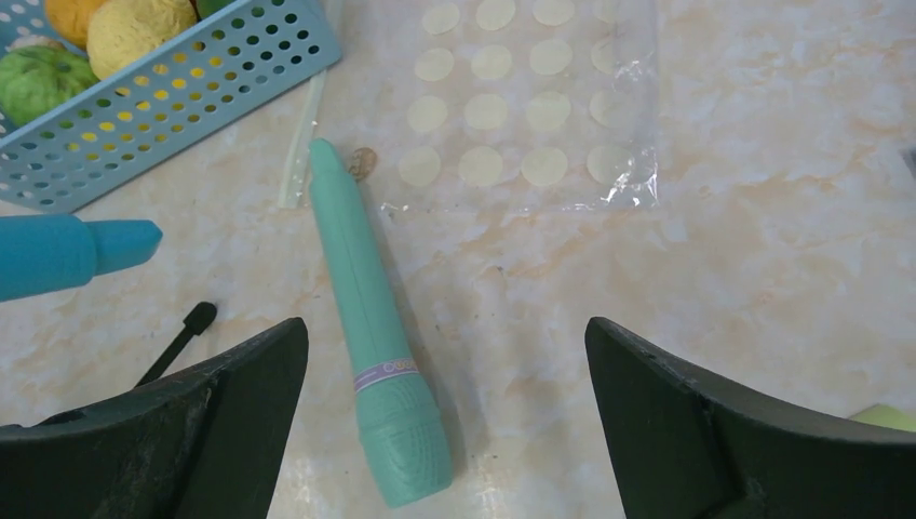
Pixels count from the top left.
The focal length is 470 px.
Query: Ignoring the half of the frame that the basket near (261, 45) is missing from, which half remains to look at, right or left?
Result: left
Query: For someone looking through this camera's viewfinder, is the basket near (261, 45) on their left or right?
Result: left
